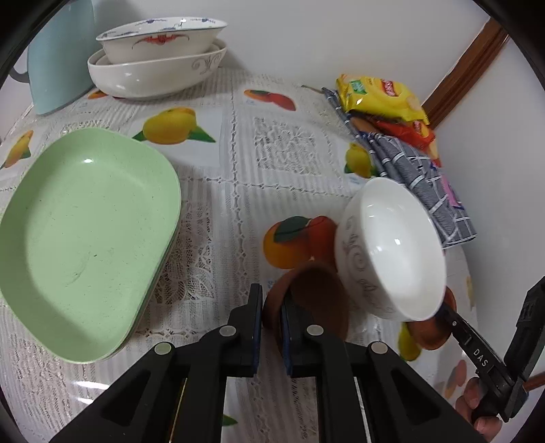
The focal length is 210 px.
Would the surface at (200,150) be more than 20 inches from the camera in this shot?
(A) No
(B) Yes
A
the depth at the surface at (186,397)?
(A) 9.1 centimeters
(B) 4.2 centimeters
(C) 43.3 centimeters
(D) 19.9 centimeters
B
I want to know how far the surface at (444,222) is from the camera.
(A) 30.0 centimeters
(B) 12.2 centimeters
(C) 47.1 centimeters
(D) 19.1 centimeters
D
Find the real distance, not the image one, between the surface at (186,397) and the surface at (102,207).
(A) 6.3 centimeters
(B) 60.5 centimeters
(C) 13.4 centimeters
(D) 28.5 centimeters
C
